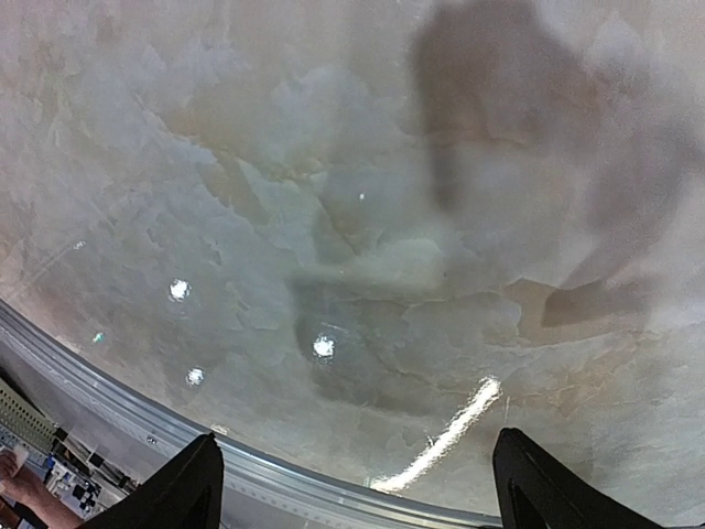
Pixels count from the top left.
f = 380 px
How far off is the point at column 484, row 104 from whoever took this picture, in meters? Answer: 0.080m, roughly.
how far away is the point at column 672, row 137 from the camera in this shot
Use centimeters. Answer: About 6.8cm from the camera.
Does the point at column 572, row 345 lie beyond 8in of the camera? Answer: No.
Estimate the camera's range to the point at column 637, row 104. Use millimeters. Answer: 67mm from the camera.
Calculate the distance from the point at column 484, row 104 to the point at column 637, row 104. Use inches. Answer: Straight line: 1.6in.
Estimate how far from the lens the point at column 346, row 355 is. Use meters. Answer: Somewhere near 0.145m.
